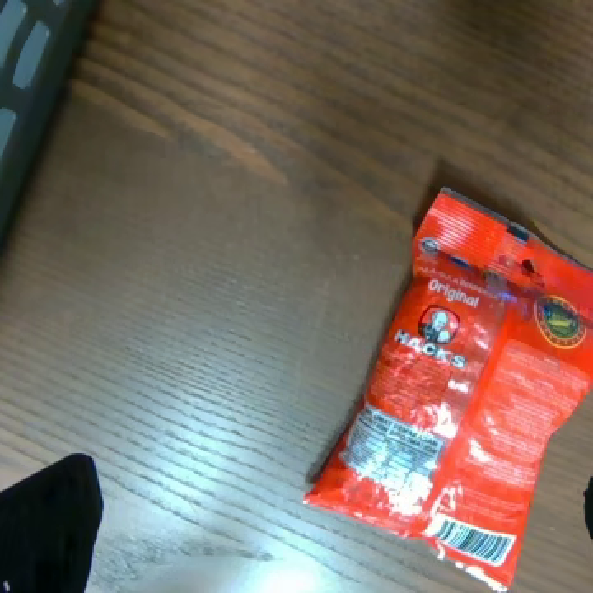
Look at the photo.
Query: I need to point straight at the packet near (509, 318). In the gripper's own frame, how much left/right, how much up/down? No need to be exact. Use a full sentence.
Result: Aligning the claw with the packet near (509, 318) in the gripper frame takes 8 cm right and 4 cm down.
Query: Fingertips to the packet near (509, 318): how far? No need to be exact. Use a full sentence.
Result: Right now, the packet is 17 cm from the gripper tips.
